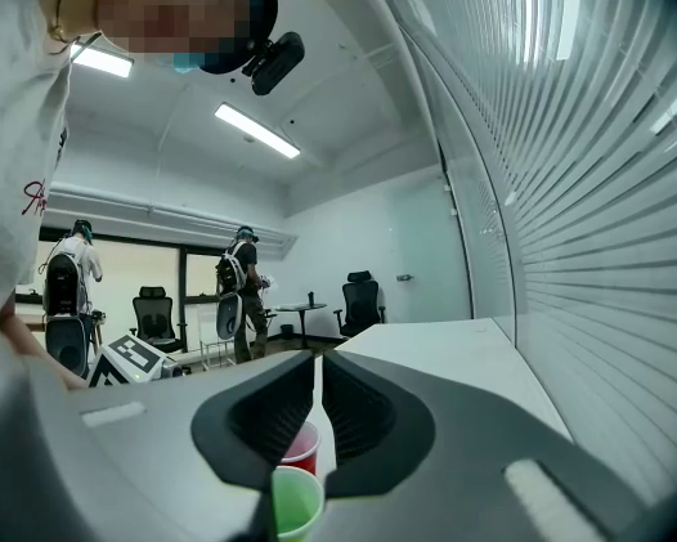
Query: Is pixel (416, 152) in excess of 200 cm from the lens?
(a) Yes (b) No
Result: a
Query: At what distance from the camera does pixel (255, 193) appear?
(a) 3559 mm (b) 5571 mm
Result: a
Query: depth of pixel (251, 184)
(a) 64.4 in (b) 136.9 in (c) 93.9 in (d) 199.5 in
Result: b
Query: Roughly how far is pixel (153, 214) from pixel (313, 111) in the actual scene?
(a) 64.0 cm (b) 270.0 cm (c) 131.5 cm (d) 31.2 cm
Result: b
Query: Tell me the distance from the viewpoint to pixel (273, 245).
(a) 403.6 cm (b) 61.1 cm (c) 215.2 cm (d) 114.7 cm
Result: a
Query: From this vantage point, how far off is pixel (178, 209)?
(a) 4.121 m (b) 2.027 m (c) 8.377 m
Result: b
